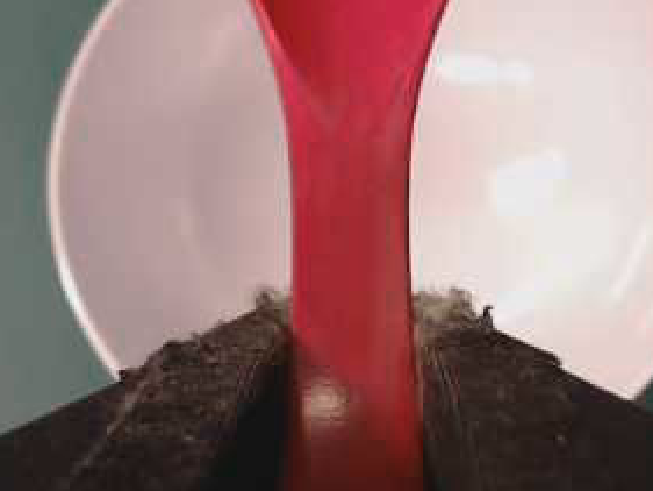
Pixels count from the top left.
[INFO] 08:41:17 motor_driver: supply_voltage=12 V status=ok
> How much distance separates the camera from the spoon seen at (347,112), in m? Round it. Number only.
0.16
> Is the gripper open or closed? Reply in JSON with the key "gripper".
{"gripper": "closed"}
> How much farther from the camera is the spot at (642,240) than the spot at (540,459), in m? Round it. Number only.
0.25
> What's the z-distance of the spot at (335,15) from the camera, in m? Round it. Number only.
0.16
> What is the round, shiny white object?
It looks like a white plate or shallow bowl.
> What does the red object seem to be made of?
The red object seems to be made of smooth plastic.
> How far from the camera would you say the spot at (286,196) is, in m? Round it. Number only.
0.39
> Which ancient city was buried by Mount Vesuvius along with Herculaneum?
Pompeii was buried along with Herculaneum when Vesuvius erupted in AD 79.
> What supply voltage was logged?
The logged supply voltage was 12 V.
